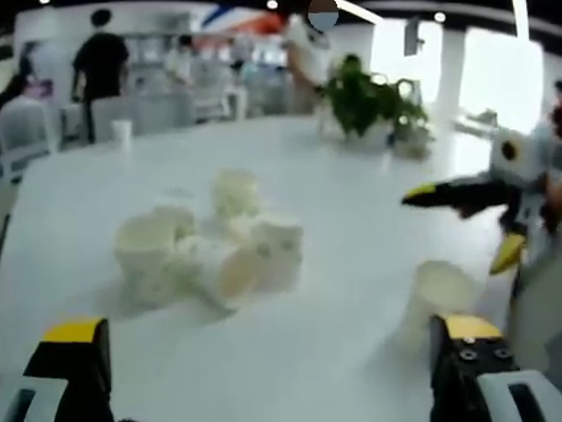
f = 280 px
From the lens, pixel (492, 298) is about 30.4 cm away.
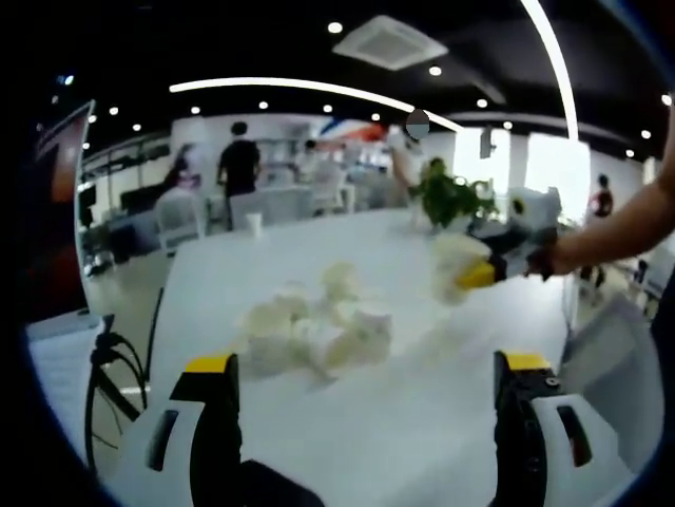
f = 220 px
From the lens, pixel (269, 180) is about 441.8 cm away.
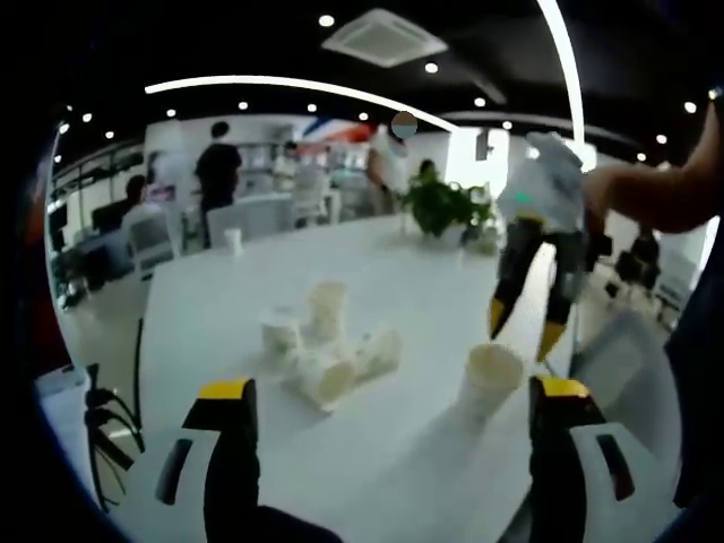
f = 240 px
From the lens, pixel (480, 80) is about 257.3 cm away.
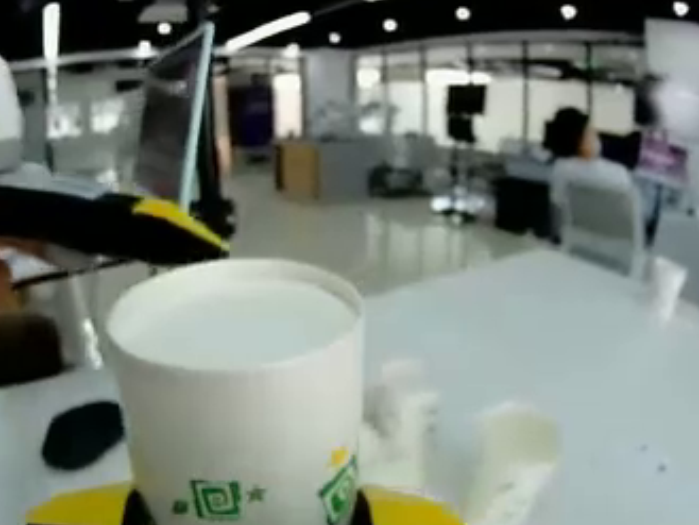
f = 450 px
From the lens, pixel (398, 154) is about 543.5 cm away.
